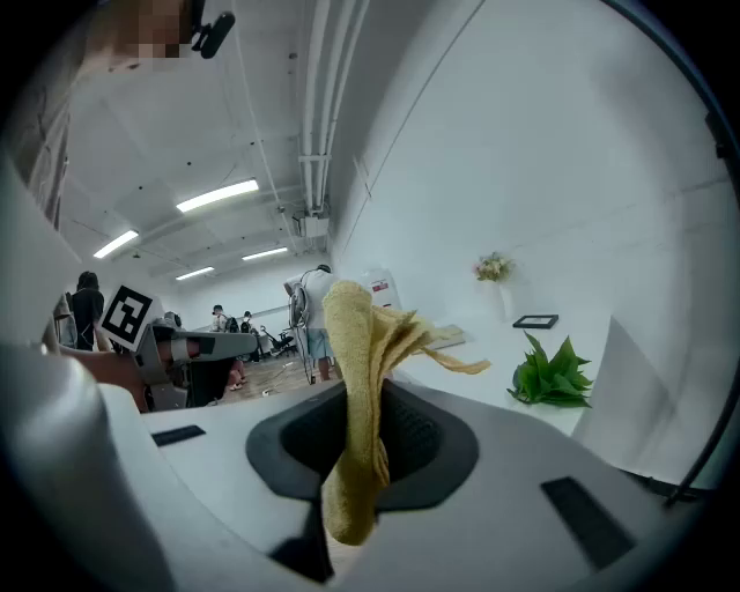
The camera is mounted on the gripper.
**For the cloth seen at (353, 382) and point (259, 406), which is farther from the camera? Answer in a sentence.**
The more distant is the cloth seen at (353, 382).

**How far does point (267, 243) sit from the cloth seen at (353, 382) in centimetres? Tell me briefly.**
~524.8cm

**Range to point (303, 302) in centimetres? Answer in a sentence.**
That's 174.9cm.

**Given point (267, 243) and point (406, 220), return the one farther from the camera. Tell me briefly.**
Probably point (267, 243).

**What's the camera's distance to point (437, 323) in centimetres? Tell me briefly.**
Estimated at 106.7cm.

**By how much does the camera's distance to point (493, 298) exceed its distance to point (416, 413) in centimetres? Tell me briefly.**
Around 61.8cm, I think.

